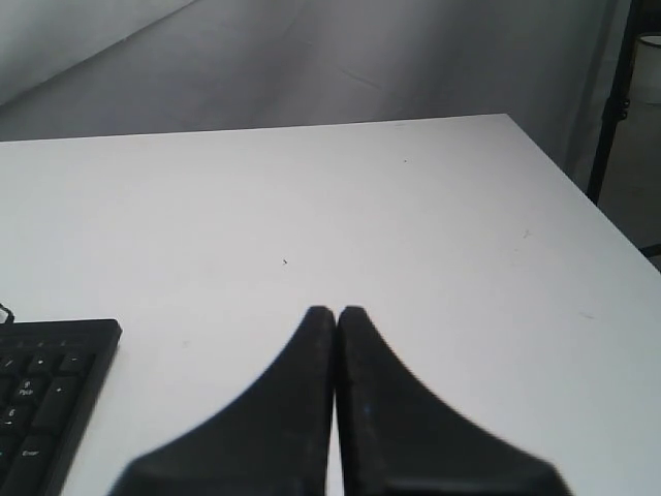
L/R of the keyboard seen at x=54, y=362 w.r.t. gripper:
left
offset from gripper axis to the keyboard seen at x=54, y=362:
left 15.6 cm, then down 10.0 cm
